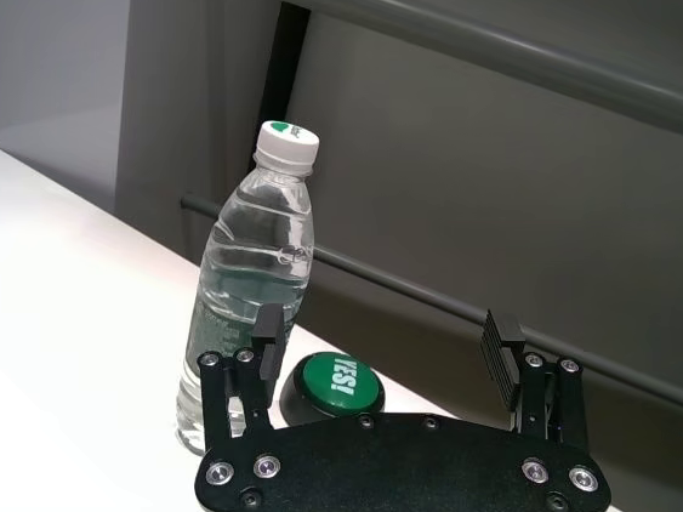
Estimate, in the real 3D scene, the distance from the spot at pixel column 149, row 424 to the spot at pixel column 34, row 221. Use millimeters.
Around 297 millimeters, point to point.
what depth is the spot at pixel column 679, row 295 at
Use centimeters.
Around 73 centimeters.
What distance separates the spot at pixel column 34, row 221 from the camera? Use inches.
Approximately 20 inches.
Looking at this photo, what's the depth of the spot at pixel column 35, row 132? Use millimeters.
593 millimeters or so.
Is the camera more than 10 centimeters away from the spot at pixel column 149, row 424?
yep
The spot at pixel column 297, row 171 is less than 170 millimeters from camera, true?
nope
